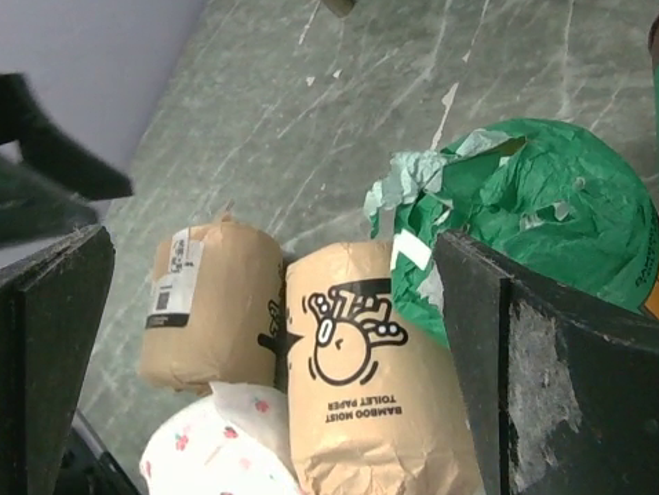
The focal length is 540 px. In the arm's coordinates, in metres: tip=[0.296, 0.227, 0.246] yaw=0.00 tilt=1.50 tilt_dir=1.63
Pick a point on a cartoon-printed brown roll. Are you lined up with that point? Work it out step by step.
Cartoon-printed brown roll: at (379, 430)
Where the gripper would land if lowered vertically: (581, 381)
Gap right in the picture ≈ -0.071 m
Gap up in the picture ≈ -0.028 m
Picture right, in the arm's axes = (cos(yaw), sin(yaw)) = (cos(0.00), sin(0.00)) = (1.000, 0.000)
Picture up, in the arm's axes = (-sin(yaw), cos(yaw)) = (0.000, 1.000)
Move = gap right * picture right + gap up * picture up = -0.071 * (1.000, 0.000) + (-0.028) * (0.000, 1.000) = (-0.071, -0.028) m
Goal = tip + move = (0.296, 0.227) + (-0.071, -0.028) = (0.225, 0.199) m
Length of the move = sqrt((-0.071)^2 + (-0.028)^2) = 0.076 m
Lined up (within 0.02 m)? 0.076 >= 0.02, so no
